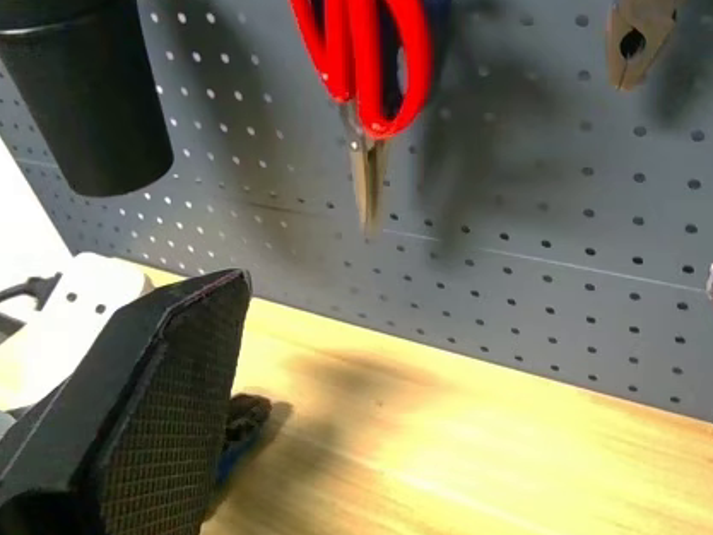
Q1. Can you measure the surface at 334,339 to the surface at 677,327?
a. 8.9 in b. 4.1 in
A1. a

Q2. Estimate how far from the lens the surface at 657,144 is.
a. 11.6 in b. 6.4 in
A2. a

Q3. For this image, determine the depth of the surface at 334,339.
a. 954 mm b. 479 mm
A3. b

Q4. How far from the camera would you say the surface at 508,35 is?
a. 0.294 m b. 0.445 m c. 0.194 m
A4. a

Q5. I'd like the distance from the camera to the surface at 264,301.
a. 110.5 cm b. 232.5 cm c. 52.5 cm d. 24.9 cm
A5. c

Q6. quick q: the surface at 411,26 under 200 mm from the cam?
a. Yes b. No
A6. b

